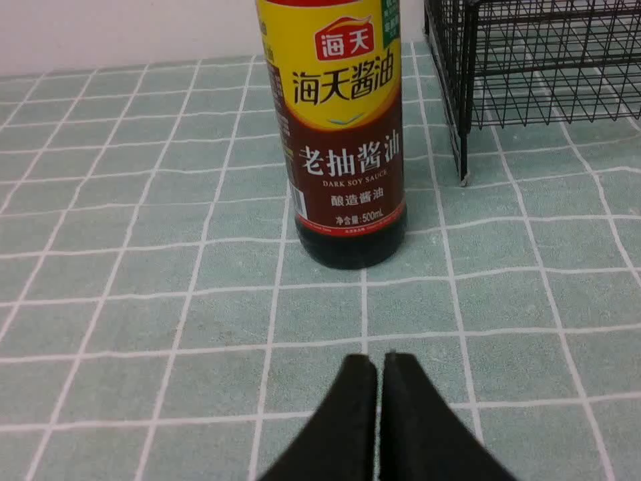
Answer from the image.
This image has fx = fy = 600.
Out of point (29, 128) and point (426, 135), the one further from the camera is point (29, 128).
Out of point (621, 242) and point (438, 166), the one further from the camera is point (438, 166).
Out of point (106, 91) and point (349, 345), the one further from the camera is point (106, 91).
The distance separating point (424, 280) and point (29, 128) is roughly 0.346 m.
